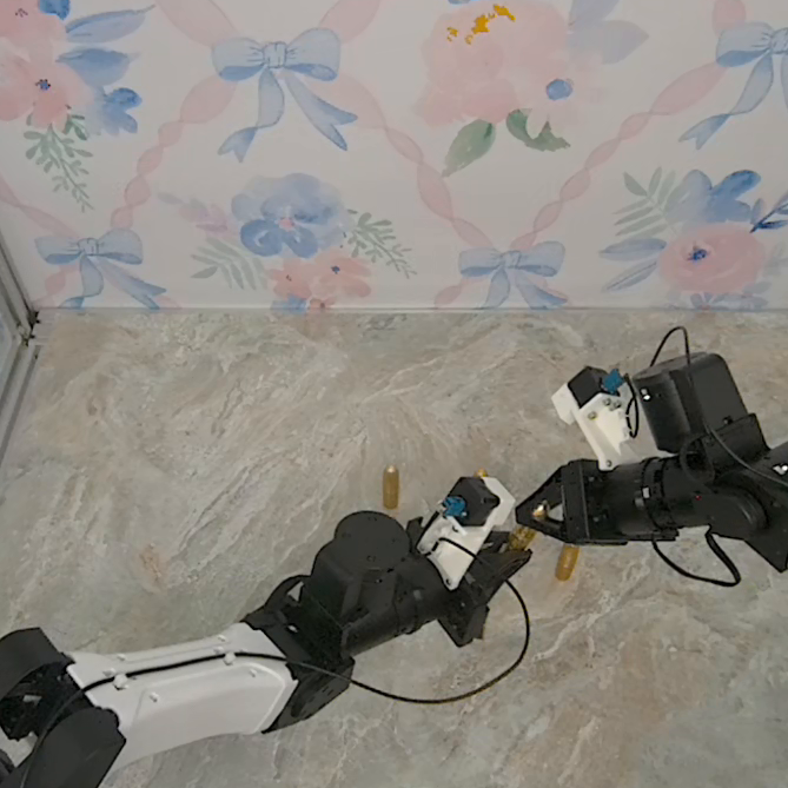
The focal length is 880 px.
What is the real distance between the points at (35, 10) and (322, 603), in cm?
70.8
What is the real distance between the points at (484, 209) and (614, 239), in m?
0.188
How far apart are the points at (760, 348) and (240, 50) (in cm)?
77.8
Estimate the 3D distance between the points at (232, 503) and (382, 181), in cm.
44.0
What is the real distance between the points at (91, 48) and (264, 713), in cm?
74.4
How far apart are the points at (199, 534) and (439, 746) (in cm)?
36.0
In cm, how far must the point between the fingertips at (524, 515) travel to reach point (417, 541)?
10.4
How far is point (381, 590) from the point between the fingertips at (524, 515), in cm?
19.1
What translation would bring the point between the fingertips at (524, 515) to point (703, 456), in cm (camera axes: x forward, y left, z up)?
-17.2, -10.0, 6.3
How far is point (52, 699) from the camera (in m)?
0.492
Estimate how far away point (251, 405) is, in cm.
113.4
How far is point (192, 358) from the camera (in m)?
1.188
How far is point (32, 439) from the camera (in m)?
1.107
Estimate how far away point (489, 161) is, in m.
1.081
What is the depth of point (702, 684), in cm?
90.4
